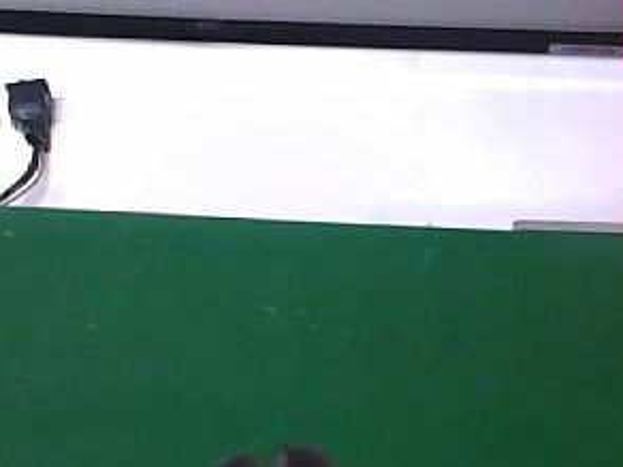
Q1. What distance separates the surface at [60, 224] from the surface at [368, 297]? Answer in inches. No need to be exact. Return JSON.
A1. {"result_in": 5}

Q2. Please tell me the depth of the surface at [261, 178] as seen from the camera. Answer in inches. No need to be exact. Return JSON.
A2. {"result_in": 20}

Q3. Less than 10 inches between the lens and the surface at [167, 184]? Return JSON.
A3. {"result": false}

